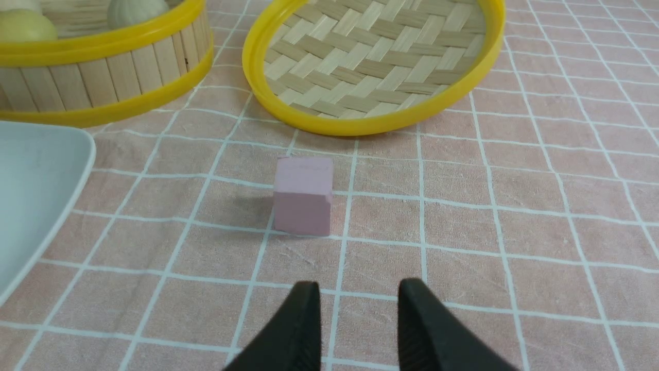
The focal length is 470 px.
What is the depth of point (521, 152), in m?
0.355
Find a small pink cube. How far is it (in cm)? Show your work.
Pixel: (305, 173)
Edges: (302, 234), (304, 157)
Size in pixels = √((304 - 302)² + (234 - 157)²) = 77 px
Real size ≈ 4.7 cm
Distance = focal length · real size / size in pixels = 470 · 4.7 / 77 = 28.7 cm
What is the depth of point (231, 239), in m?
0.280
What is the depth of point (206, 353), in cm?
22.7
